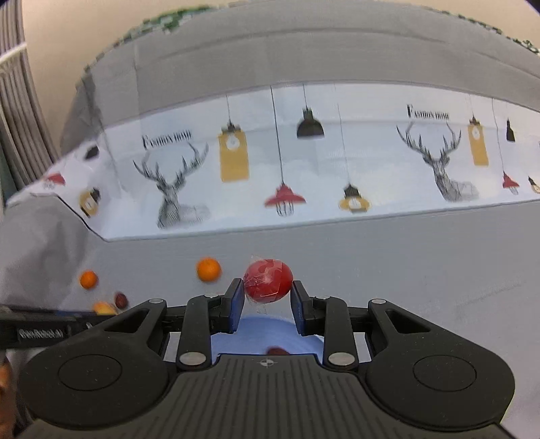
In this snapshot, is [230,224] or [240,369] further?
[230,224]

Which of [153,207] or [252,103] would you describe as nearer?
[252,103]

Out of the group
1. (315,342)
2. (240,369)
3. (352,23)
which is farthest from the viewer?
(352,23)

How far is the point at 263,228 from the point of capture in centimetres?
46.4

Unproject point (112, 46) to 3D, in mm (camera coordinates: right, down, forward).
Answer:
(-437, -506, 470)

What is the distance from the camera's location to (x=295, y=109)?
491 mm

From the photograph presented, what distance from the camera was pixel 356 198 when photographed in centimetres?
48.0

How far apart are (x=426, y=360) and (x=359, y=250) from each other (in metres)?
0.351

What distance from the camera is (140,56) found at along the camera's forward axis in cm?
45.8

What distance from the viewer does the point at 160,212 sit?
0.533 meters

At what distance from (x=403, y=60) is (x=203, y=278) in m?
0.624

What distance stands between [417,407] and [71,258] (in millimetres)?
572

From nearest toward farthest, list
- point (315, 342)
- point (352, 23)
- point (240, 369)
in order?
point (240, 369), point (315, 342), point (352, 23)

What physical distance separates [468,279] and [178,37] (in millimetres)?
755

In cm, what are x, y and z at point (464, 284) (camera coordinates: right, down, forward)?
(29.8, 8.8, 28.9)

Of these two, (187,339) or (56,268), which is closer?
(187,339)

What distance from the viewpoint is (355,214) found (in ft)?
1.481

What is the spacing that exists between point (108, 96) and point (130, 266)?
432 mm

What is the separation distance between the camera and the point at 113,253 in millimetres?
460

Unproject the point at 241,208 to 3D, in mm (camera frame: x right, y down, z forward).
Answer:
(-53, -37, 508)

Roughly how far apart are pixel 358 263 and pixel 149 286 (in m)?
0.341

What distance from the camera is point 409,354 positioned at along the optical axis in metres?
0.054

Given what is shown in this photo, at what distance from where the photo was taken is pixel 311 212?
471 millimetres
